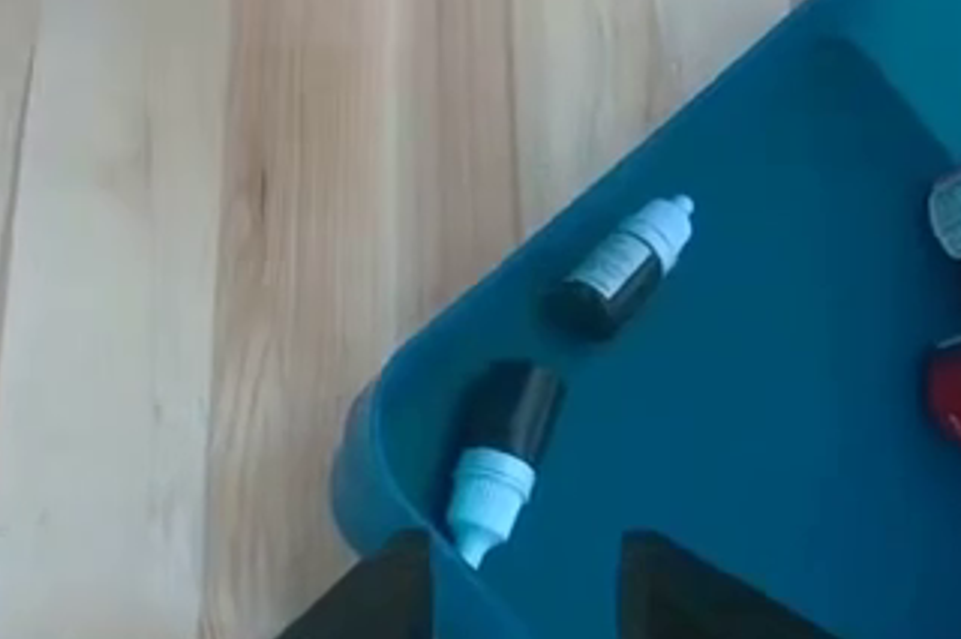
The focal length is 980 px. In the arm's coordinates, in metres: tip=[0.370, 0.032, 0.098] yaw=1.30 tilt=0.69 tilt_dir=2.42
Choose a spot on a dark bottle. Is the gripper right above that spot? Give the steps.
Dark bottle: at (599, 298)
Going straight down, the gripper lands at: (303, 605)
Error right in the picture ≈ 0.063 m
Error up in the picture ≈ 0.072 m
Picture right, in the arm's axes = (cos(yaw), sin(yaw)) = (cos(1.30), sin(1.30)) = (0.267, 0.964)
Picture up, in the arm's axes = (-sin(yaw), cos(yaw)) = (-0.964, 0.267)
Move = error right * picture right + error up * picture up = 0.063 * (0.267, 0.964) + 0.072 * (-0.964, 0.267) = (-0.053, 0.080) m
Goal = tip + move = (0.370, 0.032) + (-0.053, 0.080) = (0.317, 0.112) m
Length of the move = sqrt((-0.053)^2 + 0.080^2) = 0.096 m
Lined up (within 0.02 m)? 0.096 >= 0.02, so no
